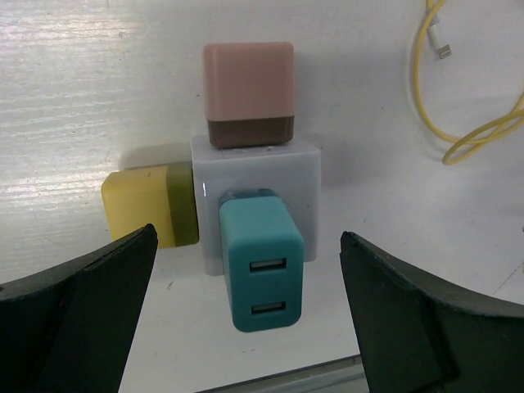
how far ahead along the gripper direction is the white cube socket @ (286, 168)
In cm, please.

2.0 centimetres

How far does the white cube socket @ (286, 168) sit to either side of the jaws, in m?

0.017 metres to the right

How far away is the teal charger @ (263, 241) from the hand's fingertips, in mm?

46 millimetres

